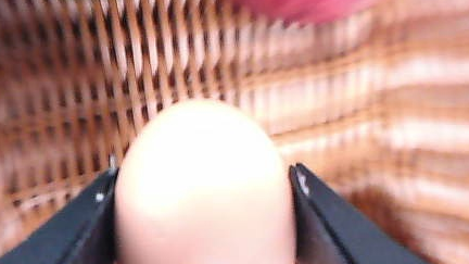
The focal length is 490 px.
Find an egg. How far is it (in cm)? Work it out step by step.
Position in the image: (206, 240)
Endpoints: (115, 212), (292, 212)
Size in the image = 292 - 115 = 177 px
True size ~ 3.7 cm
Depth = focal length * true size / size in the image = 490 * 3.7 / 177 = 10.2 cm
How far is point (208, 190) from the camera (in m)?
0.10
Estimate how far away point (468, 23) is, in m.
0.14
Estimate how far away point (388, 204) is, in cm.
18.0
